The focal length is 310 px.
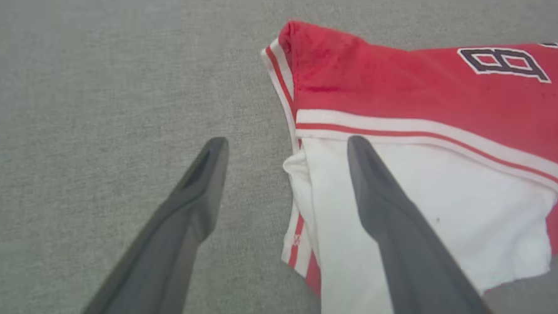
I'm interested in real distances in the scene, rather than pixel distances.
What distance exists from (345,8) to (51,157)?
246 millimetres

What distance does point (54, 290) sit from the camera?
0.167 meters

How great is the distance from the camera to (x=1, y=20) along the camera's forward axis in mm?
258

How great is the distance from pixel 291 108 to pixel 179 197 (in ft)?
0.450

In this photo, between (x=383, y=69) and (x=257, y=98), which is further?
(x=257, y=98)

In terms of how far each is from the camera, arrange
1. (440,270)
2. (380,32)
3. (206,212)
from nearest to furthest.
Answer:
1. (440,270)
2. (206,212)
3. (380,32)

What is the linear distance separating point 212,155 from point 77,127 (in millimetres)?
160

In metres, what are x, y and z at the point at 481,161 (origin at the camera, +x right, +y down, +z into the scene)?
(0.121, 0.003, 0.176)

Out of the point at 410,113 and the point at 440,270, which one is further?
the point at 410,113

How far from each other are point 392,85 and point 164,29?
0.184m

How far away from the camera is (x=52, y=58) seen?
0.763 feet

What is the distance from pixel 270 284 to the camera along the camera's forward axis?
6.73 inches

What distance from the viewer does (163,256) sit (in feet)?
0.219

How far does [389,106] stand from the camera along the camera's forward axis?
0.187 metres

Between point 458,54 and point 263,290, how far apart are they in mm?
209

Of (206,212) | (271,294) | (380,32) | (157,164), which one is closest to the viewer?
(206,212)

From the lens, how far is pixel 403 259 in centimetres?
6.7

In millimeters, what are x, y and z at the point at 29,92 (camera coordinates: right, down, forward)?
(-175, -45, 218)

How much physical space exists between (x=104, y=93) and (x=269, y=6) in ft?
0.487

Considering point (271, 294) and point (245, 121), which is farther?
point (245, 121)

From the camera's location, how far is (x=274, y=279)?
6.76 inches

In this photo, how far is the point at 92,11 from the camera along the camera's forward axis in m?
0.258

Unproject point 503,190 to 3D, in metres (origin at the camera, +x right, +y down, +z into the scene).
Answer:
(0.131, 0.020, 0.172)
